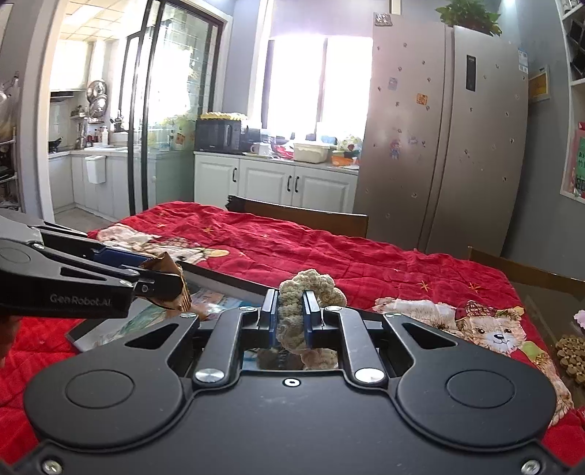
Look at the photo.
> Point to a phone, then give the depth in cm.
I don't see any phone in this image.
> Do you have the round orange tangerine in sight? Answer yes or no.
No
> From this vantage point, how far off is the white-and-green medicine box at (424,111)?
This photo doesn't show any white-and-green medicine box.
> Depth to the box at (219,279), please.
About 37.2 cm
